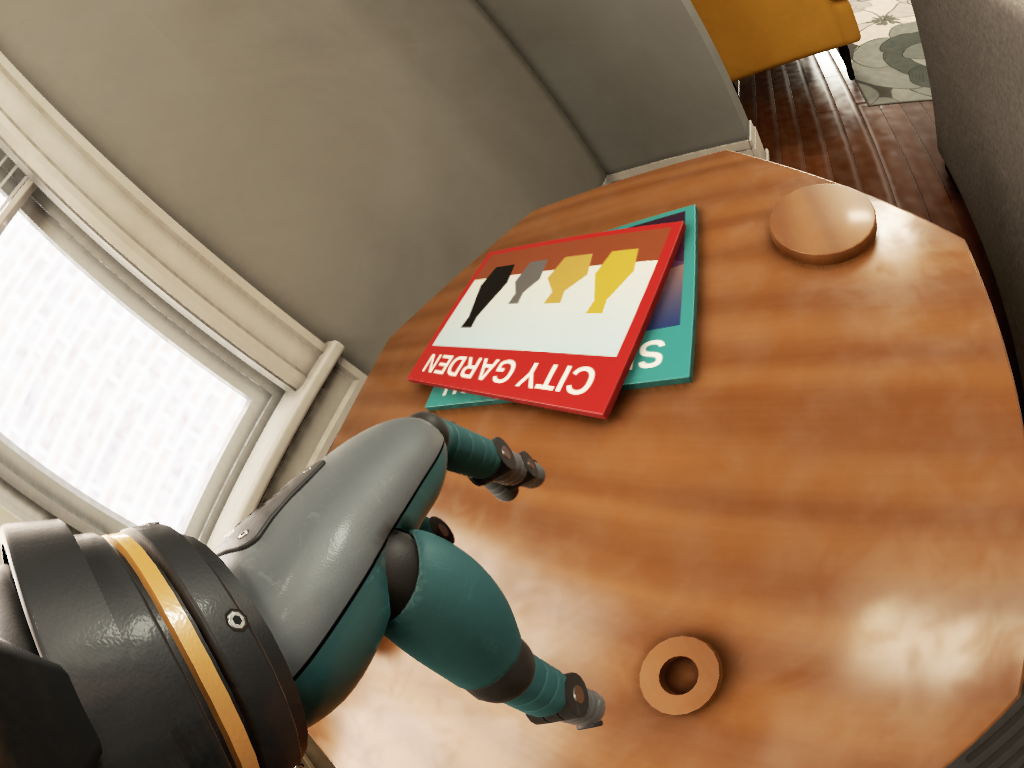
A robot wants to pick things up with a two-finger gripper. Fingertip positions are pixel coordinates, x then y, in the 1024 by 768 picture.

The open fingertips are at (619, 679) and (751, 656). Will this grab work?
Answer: Yes

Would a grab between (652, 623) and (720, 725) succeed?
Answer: Yes

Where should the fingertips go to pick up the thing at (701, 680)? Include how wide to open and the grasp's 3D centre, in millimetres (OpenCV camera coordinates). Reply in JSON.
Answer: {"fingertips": [[680, 731], [684, 617]], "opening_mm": 65, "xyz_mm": [91, 154, 184]}

